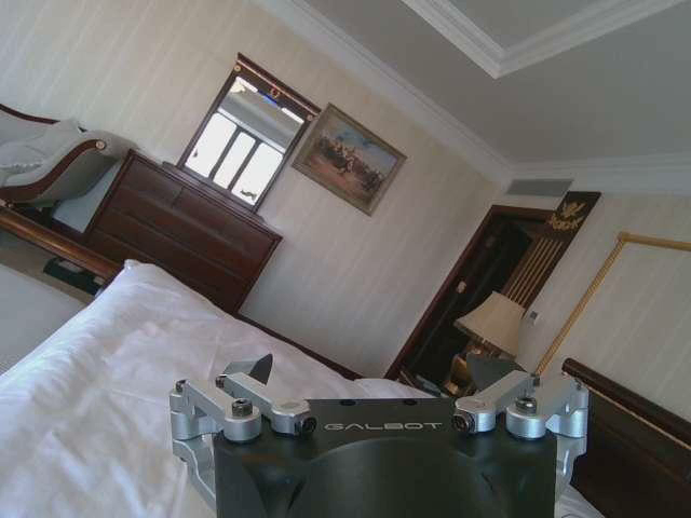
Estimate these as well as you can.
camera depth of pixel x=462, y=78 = 2932 mm
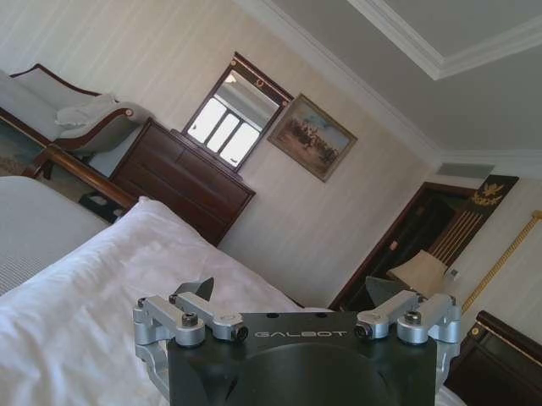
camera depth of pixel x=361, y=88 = 3516 mm
